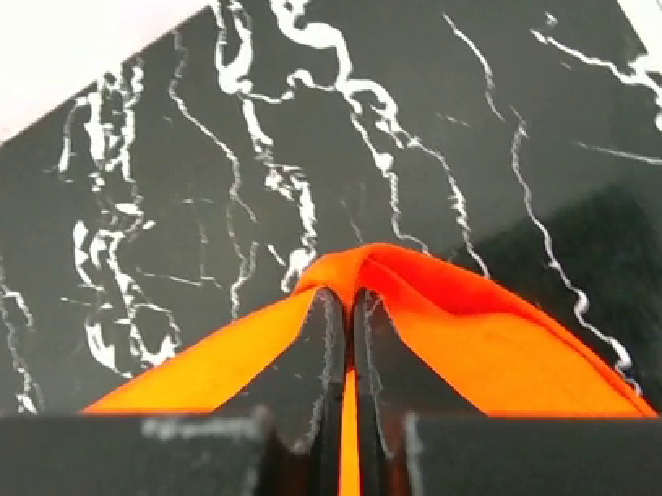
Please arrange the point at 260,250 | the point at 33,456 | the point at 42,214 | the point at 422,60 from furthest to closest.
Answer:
the point at 42,214, the point at 260,250, the point at 422,60, the point at 33,456

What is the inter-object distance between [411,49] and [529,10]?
51mm

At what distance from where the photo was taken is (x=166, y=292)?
12.16 inches

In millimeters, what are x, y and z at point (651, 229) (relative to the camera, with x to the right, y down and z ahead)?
(116, -7, 224)

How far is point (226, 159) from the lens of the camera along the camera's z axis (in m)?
0.30

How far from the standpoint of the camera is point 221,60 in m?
0.31

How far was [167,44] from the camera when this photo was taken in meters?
0.33

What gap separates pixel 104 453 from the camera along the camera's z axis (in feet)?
0.11

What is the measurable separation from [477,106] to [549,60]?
3.3 cm

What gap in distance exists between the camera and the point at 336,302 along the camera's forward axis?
13.6cm

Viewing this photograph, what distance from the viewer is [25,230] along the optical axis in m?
0.35

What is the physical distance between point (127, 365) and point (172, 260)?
0.183 ft

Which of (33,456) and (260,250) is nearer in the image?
(33,456)

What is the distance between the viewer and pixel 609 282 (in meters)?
0.23

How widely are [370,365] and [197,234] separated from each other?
22.1 centimetres

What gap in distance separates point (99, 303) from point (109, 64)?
0.13 m

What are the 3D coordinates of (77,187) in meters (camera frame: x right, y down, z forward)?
(-0.135, -0.033, 0.341)

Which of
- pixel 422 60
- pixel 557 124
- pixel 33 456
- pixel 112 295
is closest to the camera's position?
pixel 33 456

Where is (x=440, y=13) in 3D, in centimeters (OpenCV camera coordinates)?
(4.7, -10.1, 26.7)

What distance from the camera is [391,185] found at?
0.27m

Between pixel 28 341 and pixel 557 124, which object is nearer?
pixel 557 124

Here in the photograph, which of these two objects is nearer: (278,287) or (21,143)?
(278,287)

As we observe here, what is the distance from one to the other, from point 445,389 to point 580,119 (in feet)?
0.60
